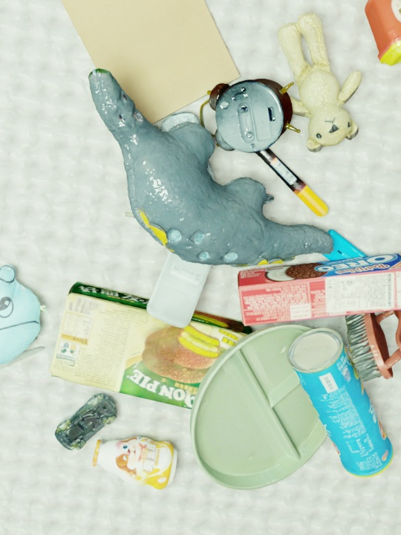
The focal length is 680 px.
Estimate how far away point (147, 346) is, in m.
0.83
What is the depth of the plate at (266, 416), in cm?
86.1
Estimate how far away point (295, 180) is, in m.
0.84
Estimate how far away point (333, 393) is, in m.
0.82
